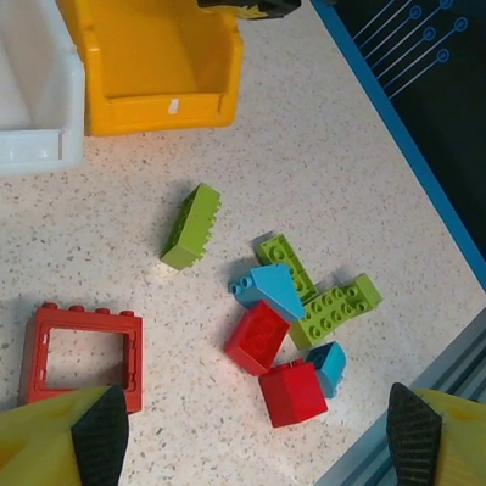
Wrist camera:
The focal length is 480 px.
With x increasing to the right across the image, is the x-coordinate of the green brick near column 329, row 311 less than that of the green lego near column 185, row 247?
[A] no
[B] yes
A
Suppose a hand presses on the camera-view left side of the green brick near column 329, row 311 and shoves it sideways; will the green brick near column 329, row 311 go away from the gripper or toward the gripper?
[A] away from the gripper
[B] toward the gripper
A
